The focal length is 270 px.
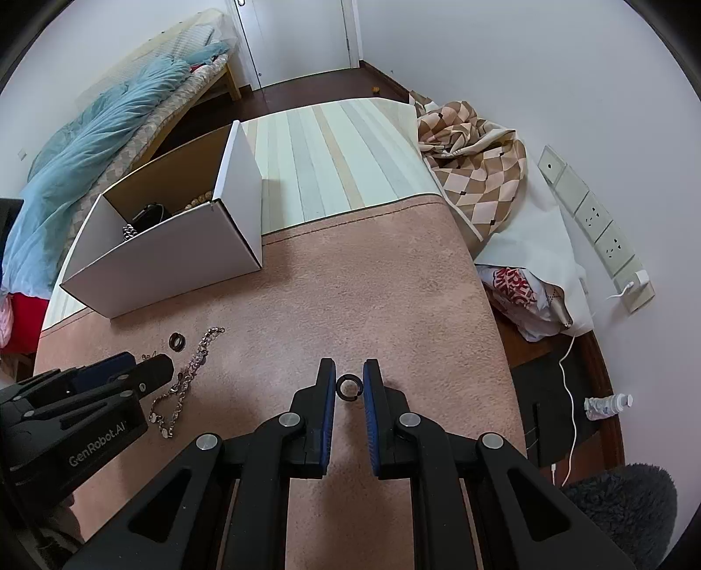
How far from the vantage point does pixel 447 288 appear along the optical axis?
166 mm

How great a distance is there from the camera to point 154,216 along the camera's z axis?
0.700 ft

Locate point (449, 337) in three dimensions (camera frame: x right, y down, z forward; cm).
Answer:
(6.0, 2.3, 15.1)

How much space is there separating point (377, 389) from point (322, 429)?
26 millimetres

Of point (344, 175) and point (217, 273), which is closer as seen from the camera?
point (217, 273)

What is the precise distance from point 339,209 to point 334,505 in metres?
0.20

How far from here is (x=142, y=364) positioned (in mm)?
119

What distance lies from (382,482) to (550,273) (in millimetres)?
489

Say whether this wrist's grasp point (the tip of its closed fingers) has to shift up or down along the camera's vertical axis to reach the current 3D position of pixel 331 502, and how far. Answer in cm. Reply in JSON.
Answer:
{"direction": "down", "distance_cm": 7.2}

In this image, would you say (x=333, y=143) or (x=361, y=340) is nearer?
(x=361, y=340)

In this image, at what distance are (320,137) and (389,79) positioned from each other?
1599 mm

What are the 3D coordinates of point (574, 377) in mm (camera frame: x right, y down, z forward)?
(555, 196, 472)

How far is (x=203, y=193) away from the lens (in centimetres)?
23.4

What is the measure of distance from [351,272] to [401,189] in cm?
9.4

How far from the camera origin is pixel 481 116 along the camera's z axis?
67.6 cm

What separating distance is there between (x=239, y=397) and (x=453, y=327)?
0.445 ft

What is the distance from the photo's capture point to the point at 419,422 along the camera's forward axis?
73 mm

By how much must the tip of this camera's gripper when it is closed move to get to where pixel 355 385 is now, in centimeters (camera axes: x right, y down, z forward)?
(0.3, 1.1, 1.3)

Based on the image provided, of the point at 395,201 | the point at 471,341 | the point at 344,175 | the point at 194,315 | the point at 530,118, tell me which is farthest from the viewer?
the point at 530,118

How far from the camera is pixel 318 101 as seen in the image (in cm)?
133.4

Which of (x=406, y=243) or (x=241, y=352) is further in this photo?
(x=406, y=243)

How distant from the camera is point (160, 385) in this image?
5.17 inches

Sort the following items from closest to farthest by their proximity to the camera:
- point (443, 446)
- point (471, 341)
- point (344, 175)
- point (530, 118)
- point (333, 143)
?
1. point (443, 446)
2. point (471, 341)
3. point (344, 175)
4. point (333, 143)
5. point (530, 118)

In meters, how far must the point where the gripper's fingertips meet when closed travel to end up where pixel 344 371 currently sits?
0.02

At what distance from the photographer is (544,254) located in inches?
17.15

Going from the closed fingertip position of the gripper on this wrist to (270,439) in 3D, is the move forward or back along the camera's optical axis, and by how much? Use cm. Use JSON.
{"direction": "back", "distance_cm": 6.4}

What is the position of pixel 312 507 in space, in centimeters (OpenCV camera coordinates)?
(-2.0, 11.3, 11.3)
